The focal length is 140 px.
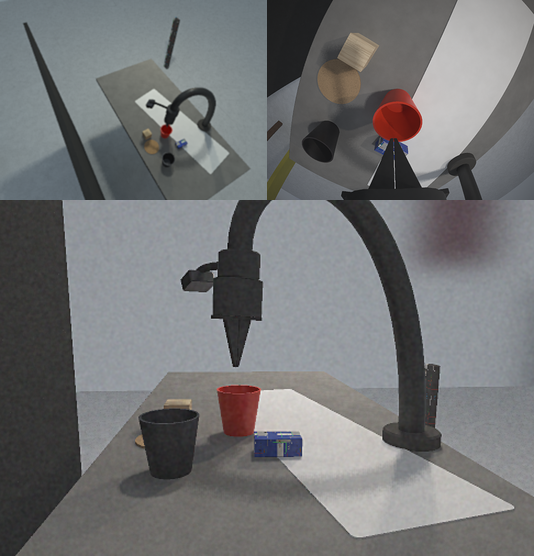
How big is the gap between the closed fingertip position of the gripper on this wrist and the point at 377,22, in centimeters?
18.8

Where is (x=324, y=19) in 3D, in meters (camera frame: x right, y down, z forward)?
(-0.137, -0.147, 0.202)

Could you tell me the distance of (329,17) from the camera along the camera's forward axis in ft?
0.657

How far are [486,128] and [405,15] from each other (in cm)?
32.3

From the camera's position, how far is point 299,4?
1.241ft

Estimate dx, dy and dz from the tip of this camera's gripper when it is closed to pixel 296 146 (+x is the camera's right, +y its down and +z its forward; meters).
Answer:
(-0.318, 0.098, 0.170)

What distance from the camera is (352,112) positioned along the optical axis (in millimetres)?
288

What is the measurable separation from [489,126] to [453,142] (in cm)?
10.8

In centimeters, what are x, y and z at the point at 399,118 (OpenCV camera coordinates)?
(-0.1, 3.5, 26.8)

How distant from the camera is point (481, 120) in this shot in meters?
0.303

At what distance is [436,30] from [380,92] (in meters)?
0.156

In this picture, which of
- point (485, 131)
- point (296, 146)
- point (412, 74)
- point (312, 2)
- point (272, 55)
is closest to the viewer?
point (412, 74)

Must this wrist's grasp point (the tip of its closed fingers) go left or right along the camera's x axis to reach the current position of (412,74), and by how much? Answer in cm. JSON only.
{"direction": "right", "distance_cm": 3.1}

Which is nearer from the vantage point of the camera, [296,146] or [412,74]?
[412,74]

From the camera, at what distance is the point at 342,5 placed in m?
0.193

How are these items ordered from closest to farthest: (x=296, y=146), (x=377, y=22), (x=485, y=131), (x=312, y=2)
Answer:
(x=377, y=22)
(x=485, y=131)
(x=296, y=146)
(x=312, y=2)

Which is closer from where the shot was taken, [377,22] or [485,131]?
[377,22]

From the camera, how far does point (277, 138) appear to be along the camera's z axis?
145.6 cm

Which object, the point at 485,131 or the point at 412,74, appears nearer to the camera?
the point at 412,74

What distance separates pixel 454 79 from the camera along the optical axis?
0.257m

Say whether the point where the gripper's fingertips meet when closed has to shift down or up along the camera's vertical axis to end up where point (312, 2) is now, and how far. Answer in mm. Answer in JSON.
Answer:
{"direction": "up", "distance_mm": 502}

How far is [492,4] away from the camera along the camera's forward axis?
0.615ft

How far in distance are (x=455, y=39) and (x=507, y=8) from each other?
0.498 ft

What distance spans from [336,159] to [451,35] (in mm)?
425

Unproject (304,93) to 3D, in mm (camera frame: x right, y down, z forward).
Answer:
(-217, -15, 265)

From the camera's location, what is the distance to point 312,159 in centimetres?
36.8

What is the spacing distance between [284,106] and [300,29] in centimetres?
117.0
